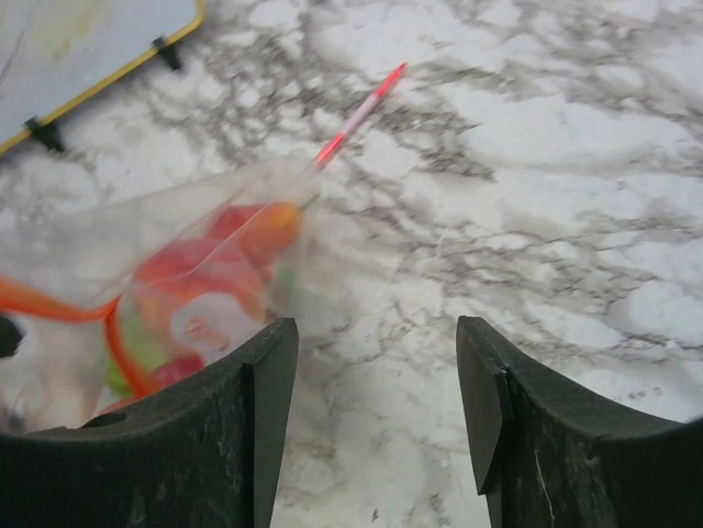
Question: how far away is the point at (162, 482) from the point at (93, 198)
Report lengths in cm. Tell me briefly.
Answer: Roughly 49.5 cm.

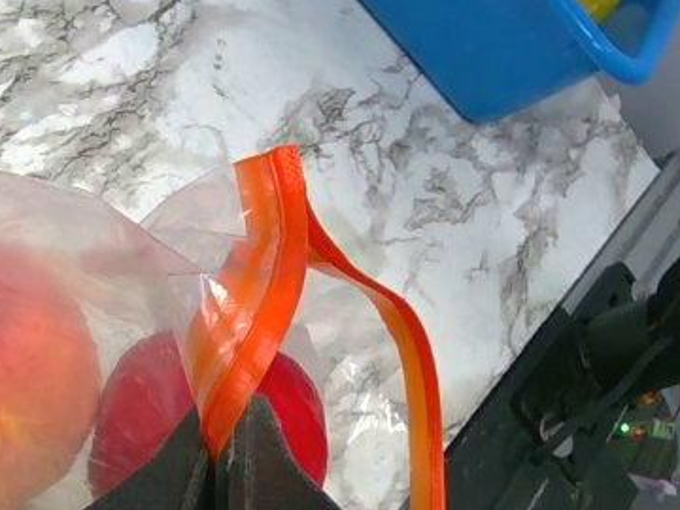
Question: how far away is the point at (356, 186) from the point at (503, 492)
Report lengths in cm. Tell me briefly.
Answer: Roughly 20.8 cm.

